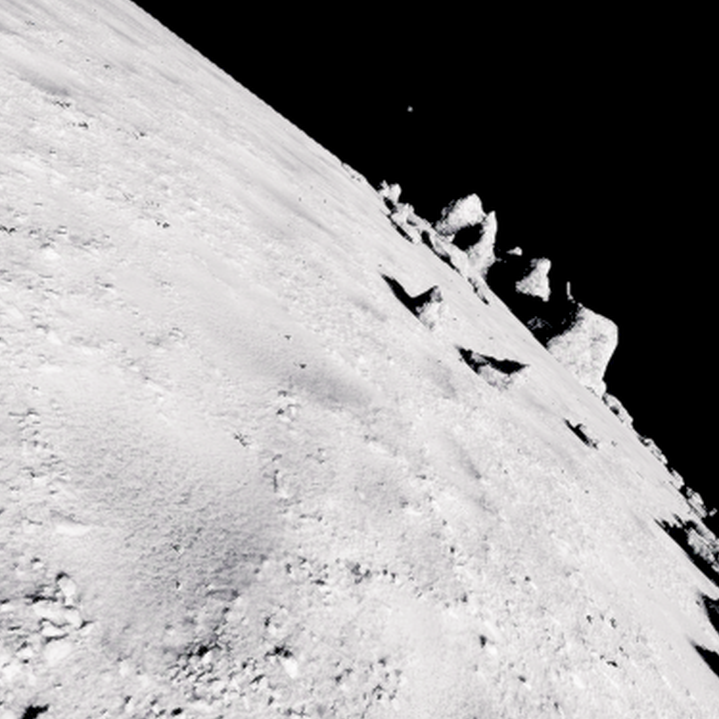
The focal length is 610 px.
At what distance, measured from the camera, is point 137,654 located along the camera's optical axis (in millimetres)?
1548

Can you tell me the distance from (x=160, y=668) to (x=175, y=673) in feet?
0.14

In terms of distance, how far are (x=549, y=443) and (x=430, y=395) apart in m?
2.54

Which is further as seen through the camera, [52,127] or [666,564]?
[666,564]

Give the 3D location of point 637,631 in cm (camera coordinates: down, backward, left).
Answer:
(177, -422, -184)

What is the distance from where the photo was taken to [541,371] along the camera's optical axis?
1267 centimetres

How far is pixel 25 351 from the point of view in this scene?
209 centimetres

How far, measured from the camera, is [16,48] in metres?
4.76

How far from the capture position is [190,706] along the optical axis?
155 centimetres

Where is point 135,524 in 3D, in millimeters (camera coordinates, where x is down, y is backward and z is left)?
(458, -1853, 637)

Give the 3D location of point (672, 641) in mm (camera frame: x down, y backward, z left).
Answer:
(1989, -4585, -2253)

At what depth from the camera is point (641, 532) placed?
6.87 metres

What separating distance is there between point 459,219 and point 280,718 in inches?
1025

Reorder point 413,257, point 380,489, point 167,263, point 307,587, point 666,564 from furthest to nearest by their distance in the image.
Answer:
1. point 413,257
2. point 666,564
3. point 167,263
4. point 380,489
5. point 307,587

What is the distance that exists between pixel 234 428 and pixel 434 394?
289cm

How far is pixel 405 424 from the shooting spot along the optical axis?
164 inches

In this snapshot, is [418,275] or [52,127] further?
[418,275]

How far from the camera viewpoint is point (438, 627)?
2.57m

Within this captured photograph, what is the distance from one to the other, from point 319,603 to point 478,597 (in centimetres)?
114

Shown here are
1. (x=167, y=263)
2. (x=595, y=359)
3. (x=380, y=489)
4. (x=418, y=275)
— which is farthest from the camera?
(x=595, y=359)

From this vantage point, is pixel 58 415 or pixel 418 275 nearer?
pixel 58 415

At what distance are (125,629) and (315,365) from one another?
2373 mm

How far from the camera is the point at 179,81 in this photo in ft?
29.0
